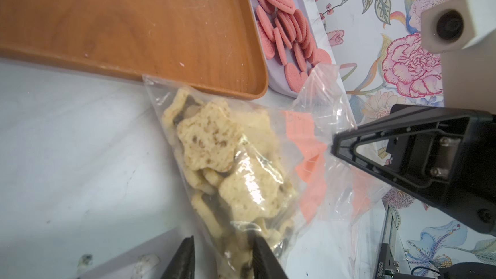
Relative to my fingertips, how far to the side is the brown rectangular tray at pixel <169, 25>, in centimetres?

left by 3.8 centimeters

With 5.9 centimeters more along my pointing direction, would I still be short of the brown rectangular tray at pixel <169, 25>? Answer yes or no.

yes

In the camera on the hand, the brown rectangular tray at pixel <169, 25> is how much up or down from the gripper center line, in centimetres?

up by 9.4 centimeters

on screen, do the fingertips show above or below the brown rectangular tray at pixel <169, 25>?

below

